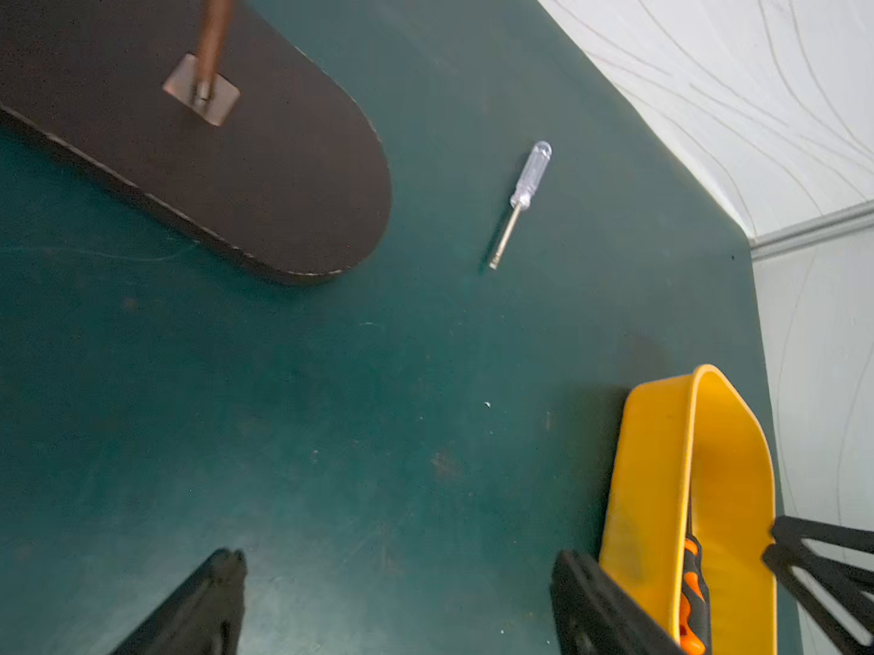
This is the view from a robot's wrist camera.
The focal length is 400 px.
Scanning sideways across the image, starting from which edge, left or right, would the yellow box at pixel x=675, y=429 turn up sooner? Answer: right
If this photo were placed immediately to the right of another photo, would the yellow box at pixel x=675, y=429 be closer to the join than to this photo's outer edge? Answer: no
